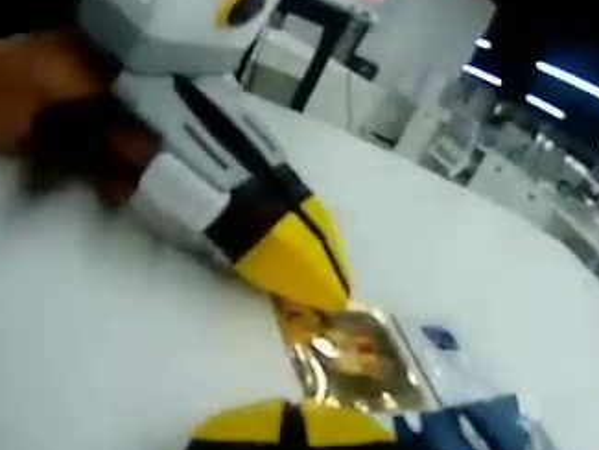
Work out how far the crinkled gold foil sachet @ column 351, row 356 is from the camera's viewpoint. Reply in plain English.
=> It's 16.7 cm away.
What's the camera depth reading for point column 129, row 83? Reply in plain English.
=> 13.3 cm, roughly.
In this picture, how far from the camera is point column 282, row 235? Reply in plain English.
=> That's 15.2 cm.
Estimate the real-world distance between the crinkled gold foil sachet @ column 351, row 356 and point column 373, row 47. Reply in plain English.
=> Around 494.8 cm.
